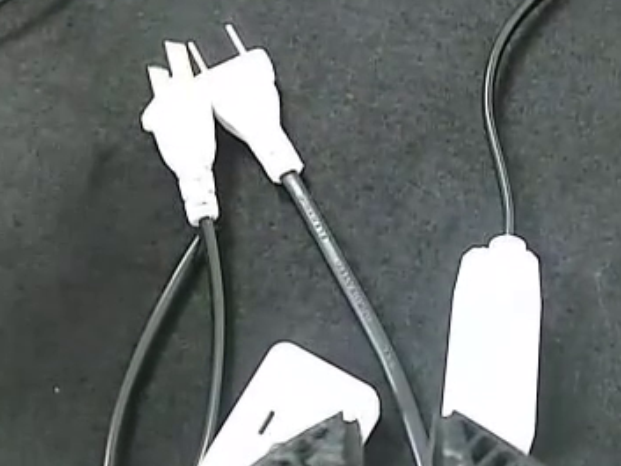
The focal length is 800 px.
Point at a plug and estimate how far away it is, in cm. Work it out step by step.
Pixel: (176, 118)
Endpoints: (153, 136), (212, 130)
Span in the image = √((212 - 153)² + (136 - 130)²) = 59 px
True span ≈ 1.7 cm
Distance from the camera = focal length × true span / span in the image = 800 × 1.7 / 59 = 23.1 cm
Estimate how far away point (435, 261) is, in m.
0.22
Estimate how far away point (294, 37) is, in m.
0.24
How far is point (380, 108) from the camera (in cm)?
23.3
